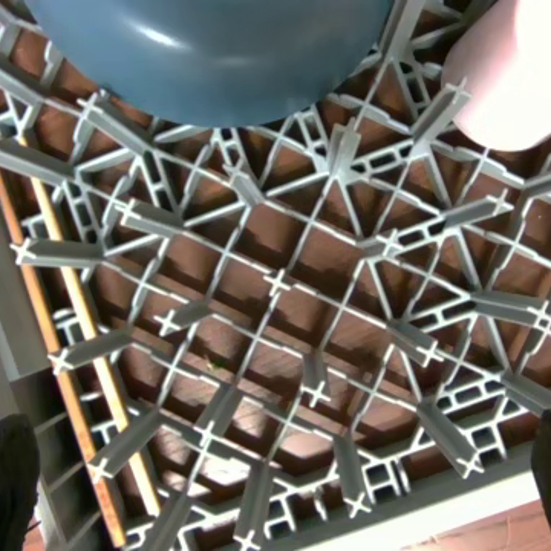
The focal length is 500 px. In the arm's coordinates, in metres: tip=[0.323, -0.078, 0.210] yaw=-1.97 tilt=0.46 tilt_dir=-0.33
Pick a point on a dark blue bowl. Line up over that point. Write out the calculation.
Dark blue bowl: pixel (213, 61)
Where the gripper would land: (301, 339)
Offset right in the image: about -0.039 m
Offset up in the image: about 0.133 m
Image right, in the arm's axes = (cos(yaw), sin(yaw)) = (cos(-1.97), sin(-1.97)) = (-0.389, -0.921)
Image up, in the arm's axes = (-sin(yaw), cos(yaw)) = (0.921, -0.389)
Move = offset right * image right + offset up * image up = -0.039 * (-0.389, -0.921) + 0.133 * (0.921, -0.389) = (0.138, -0.016) m
Target = tip + move = (0.323, -0.078) + (0.138, -0.016) = (0.461, -0.094) m
Length of the move = sqrt(0.138^2 + (-0.016)^2) = 0.139 m
Lined up before the move (within 0.02 m)? 0.139 >= 0.02, so no
